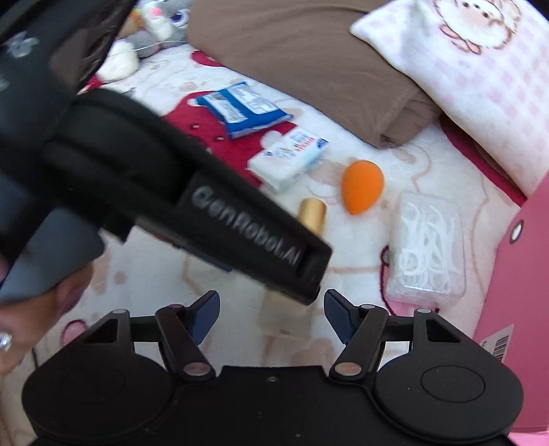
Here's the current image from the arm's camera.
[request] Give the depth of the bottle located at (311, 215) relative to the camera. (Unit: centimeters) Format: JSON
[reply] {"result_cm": 20.2}
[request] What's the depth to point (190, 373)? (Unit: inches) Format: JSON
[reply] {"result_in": 2.2}
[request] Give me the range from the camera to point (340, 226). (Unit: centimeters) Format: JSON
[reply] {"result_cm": 21.6}
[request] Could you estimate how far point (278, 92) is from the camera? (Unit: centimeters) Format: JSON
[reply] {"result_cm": 33.8}
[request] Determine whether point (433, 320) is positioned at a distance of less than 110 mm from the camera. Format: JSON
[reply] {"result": true}
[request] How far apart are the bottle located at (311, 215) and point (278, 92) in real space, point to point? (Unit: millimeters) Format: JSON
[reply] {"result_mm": 242}
